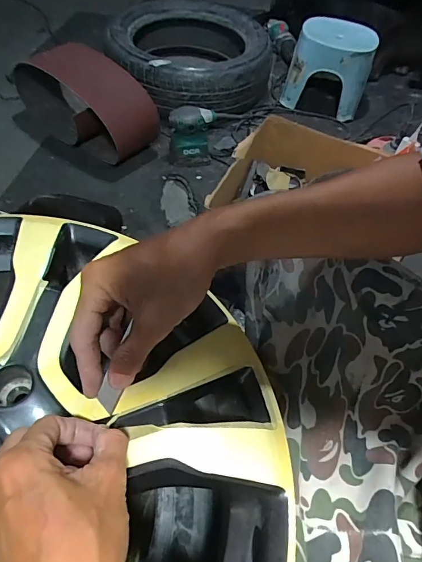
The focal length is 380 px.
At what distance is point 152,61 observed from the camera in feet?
3.552

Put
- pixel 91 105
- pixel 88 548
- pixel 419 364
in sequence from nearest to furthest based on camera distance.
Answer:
pixel 88 548 < pixel 419 364 < pixel 91 105

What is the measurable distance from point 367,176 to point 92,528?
298 mm

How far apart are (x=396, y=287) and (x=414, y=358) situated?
68 millimetres

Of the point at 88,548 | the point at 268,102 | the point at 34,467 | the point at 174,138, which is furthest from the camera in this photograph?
the point at 268,102

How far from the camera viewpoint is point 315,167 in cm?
94.6

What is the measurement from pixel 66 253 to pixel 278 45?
143.6 cm

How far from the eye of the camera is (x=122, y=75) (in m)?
0.945

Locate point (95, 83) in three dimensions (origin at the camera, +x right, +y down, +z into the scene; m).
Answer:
(-0.278, -0.472, 0.916)

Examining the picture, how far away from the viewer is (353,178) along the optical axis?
0.300 meters

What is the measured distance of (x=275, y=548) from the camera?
261 millimetres

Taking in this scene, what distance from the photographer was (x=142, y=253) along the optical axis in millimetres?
265

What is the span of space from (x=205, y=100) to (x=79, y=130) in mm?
374

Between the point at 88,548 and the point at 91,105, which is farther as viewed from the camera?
the point at 91,105

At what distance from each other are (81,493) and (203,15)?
1598 mm

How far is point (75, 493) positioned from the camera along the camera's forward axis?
0.661 feet

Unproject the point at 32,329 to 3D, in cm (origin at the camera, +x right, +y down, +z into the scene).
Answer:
(-15.8, 4.3, 33.5)

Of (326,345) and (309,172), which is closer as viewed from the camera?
(326,345)

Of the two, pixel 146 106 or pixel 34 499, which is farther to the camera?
pixel 146 106

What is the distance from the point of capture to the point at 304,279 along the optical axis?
1.233 ft

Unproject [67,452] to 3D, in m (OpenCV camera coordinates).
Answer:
(-0.104, 0.124, 0.274)

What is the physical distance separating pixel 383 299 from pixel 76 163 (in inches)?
36.59

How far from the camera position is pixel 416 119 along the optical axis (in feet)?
4.248
